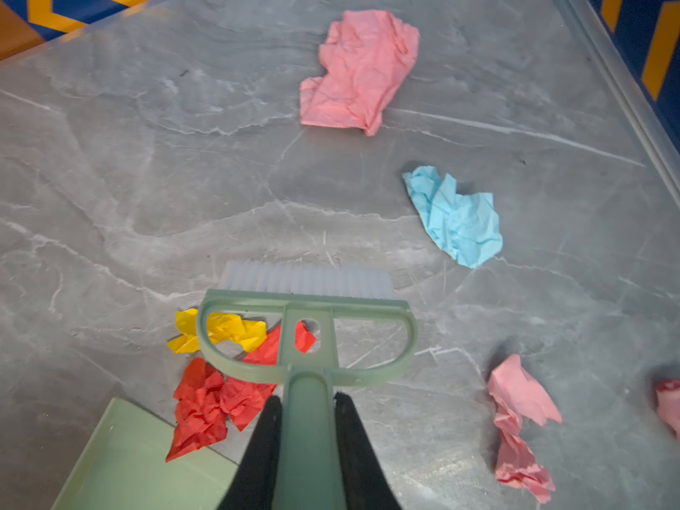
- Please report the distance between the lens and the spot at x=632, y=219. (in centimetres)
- 26.5 cm.
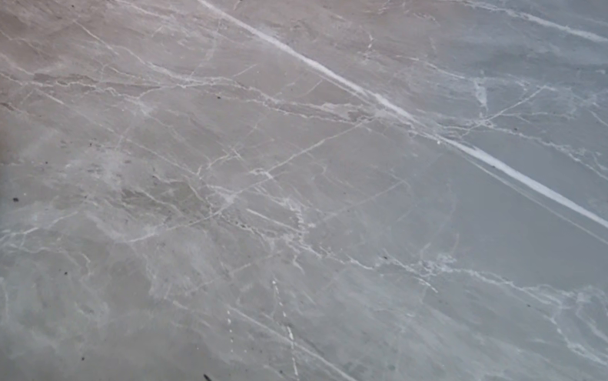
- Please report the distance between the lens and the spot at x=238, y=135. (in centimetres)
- 23.8 cm.
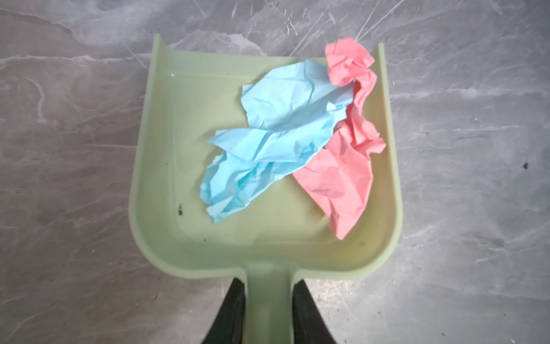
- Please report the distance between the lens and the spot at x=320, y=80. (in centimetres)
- 11.5 cm.
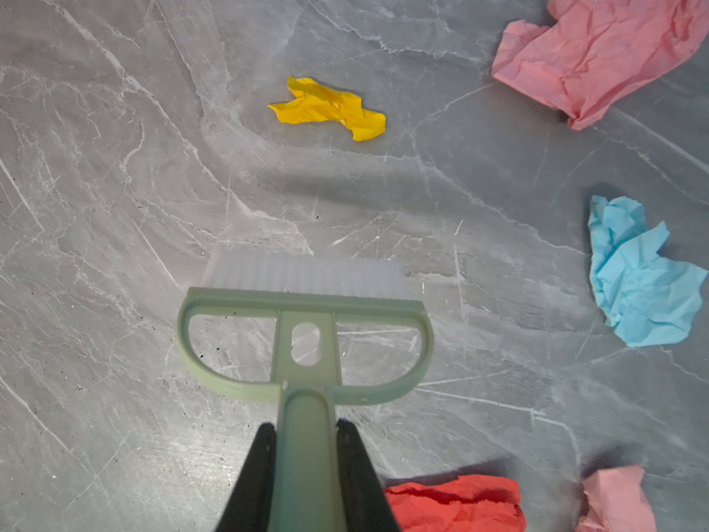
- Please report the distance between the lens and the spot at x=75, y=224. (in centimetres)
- 23.5 cm.
